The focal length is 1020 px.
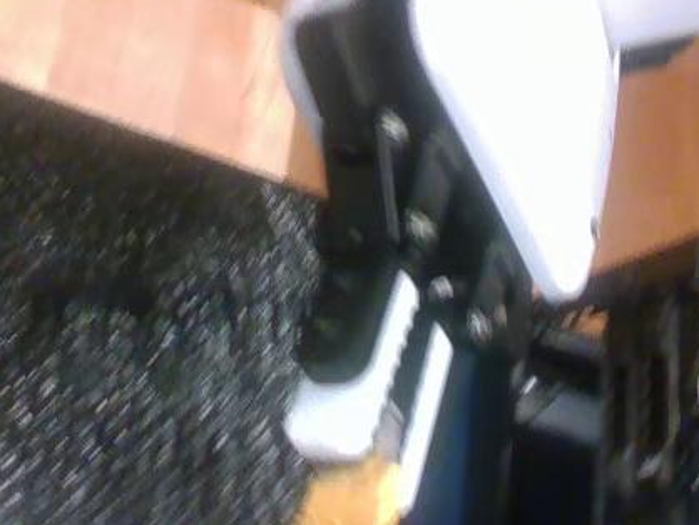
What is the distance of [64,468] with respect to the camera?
51.5 centimetres

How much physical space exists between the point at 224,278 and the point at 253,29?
249 mm

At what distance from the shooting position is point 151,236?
56.6cm

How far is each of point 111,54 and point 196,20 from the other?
77 mm

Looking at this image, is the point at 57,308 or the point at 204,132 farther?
the point at 204,132

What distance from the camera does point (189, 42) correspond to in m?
0.718

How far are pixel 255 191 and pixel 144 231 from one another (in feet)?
0.246

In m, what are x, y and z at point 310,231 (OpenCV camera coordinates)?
(-0.024, -0.019, 0.619)

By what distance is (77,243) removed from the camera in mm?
544

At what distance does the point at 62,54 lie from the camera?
2.139ft

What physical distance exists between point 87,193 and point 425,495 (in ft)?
0.868

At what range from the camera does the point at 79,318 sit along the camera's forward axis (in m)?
0.536

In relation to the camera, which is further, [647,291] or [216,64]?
[216,64]

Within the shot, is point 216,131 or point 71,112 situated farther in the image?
point 216,131

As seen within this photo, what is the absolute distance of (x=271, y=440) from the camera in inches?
22.74

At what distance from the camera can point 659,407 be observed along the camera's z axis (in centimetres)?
53.6

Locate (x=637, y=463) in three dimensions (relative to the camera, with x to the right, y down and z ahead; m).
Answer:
(0.150, 0.105, 0.533)
